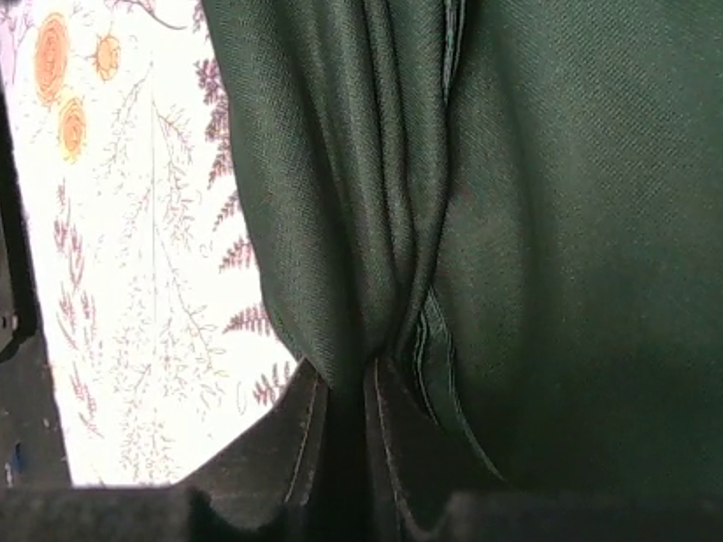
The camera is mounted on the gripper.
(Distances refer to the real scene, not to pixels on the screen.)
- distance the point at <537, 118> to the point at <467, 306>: 38 mm
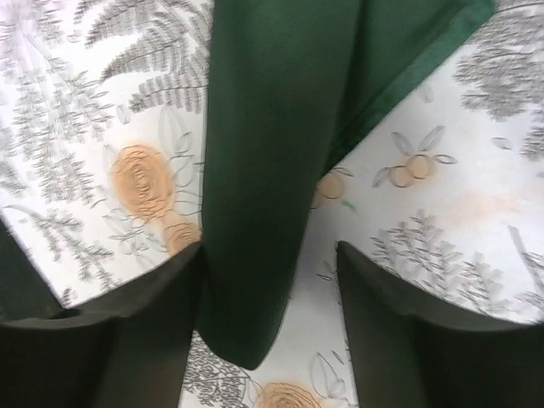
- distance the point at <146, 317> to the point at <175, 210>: 106 mm
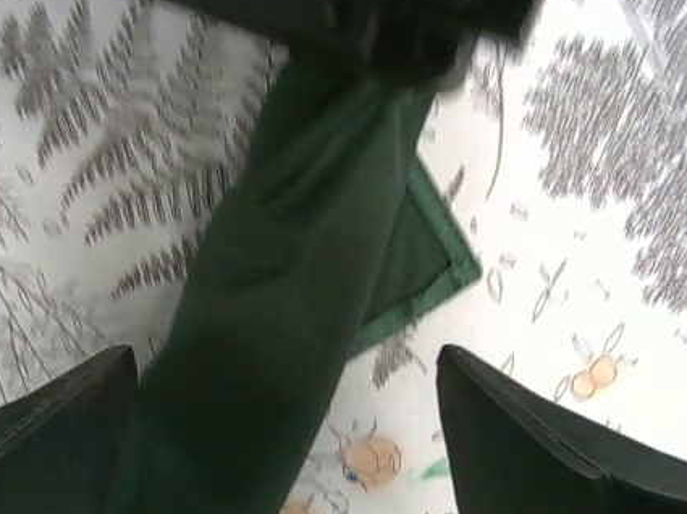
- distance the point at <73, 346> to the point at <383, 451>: 102 mm
